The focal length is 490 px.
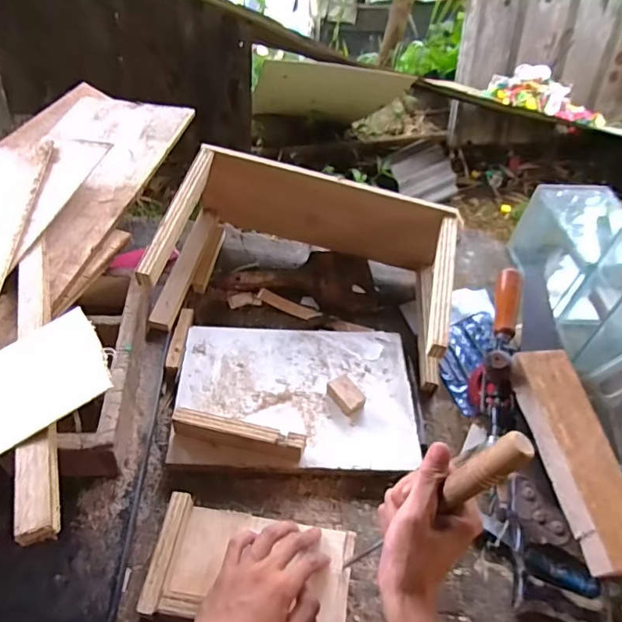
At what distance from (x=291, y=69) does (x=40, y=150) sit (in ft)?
5.068

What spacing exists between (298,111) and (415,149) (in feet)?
2.012

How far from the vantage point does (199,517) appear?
0.510 metres

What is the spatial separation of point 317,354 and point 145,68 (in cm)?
208.6

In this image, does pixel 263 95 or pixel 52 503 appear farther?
pixel 263 95

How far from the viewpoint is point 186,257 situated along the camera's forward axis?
70.0 cm

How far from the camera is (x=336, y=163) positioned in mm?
2619

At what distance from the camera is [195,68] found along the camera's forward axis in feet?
7.043

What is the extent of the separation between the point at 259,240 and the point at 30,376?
0.435 meters

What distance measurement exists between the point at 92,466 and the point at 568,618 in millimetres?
474

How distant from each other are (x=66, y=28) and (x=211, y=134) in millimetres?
703

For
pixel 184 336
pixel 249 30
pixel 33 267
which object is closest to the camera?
pixel 33 267

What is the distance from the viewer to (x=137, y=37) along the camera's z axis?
2.127 meters

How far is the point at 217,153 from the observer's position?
0.685 metres

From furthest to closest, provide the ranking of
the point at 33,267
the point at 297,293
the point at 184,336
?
the point at 297,293 > the point at 184,336 > the point at 33,267

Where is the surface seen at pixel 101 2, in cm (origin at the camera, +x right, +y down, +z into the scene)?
(-85.0, -124.9, 200.9)

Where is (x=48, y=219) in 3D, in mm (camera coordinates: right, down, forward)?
(-328, -114, 612)

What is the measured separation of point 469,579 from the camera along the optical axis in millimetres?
495

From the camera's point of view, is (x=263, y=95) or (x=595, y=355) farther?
(x=263, y=95)

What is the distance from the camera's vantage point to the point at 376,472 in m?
0.554

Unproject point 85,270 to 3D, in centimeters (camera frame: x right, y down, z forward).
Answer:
(-27.0, -4.9, 58.7)

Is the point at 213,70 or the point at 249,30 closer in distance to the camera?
the point at 249,30

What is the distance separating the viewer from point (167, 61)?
215.7 cm
